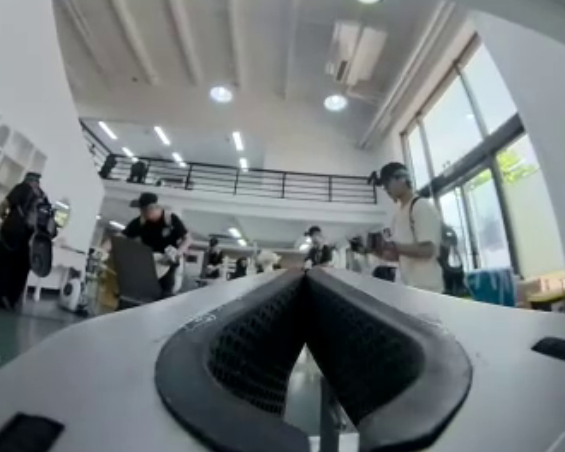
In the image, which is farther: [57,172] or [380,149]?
[380,149]

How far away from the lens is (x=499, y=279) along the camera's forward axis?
1931 millimetres

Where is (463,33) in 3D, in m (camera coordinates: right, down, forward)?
(2.872, -2.789, 2.704)

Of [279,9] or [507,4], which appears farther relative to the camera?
[279,9]

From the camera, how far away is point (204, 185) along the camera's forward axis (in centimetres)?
655.4

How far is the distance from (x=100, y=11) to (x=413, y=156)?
810.7 centimetres

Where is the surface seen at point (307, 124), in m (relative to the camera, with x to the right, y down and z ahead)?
(0.665, -2.701, 6.518)

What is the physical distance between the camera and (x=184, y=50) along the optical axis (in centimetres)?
514.6

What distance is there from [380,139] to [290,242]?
403.1cm

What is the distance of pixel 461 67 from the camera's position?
3.217 meters

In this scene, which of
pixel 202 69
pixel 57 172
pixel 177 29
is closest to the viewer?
pixel 57 172

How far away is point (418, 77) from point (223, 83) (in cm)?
506.6

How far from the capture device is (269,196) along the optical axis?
618.5 cm

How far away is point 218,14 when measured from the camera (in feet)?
13.716

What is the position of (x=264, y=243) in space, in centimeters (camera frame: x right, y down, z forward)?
(-56.0, 57.1, 835.1)

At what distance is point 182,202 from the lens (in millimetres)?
5943

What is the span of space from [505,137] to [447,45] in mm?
1857

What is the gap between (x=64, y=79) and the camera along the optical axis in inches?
110.58

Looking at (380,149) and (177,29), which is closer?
(177,29)

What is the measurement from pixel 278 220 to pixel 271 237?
5.656ft

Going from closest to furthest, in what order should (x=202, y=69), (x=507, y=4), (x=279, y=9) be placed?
(x=507, y=4) < (x=279, y=9) < (x=202, y=69)

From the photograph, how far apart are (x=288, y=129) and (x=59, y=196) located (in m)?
5.269

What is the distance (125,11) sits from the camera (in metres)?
3.924
